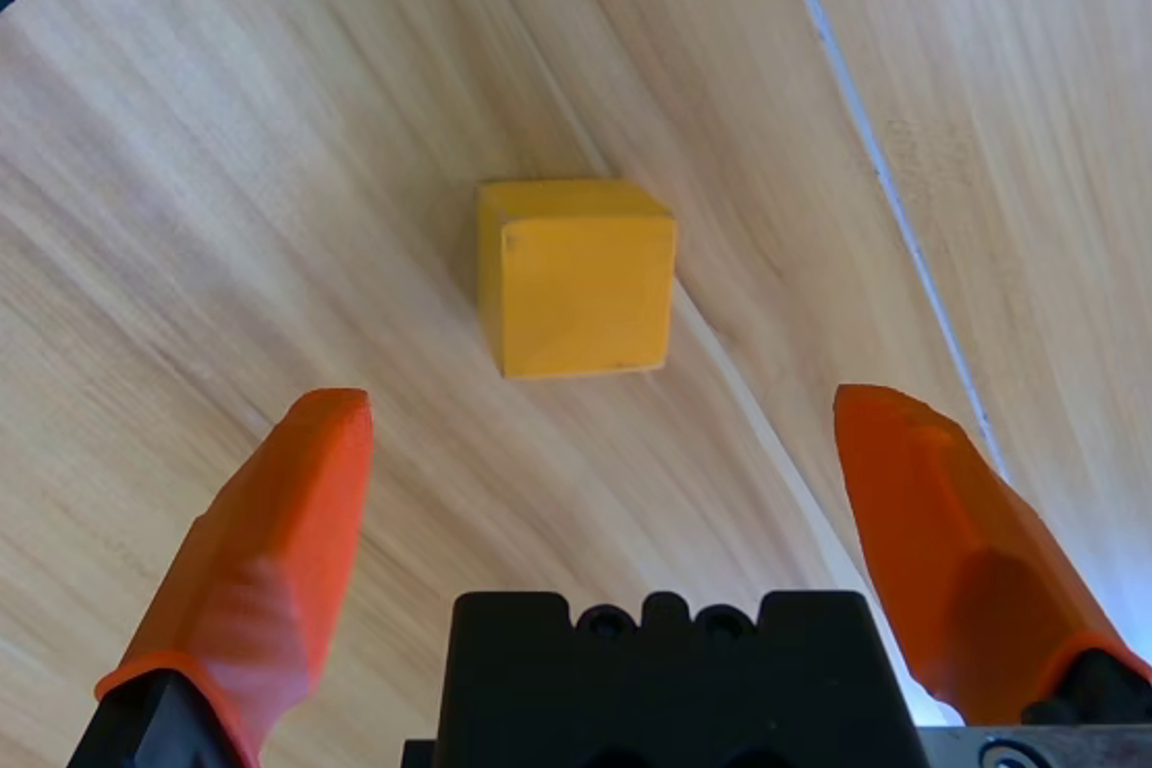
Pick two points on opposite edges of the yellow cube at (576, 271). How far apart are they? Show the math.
Physical size: about 5.0 cm
Edge pixels: (576, 179), (576, 374)
Apparent size = 374 - 179 = 195 px
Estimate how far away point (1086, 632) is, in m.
0.095
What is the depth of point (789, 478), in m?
0.276
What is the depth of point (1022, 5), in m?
0.222
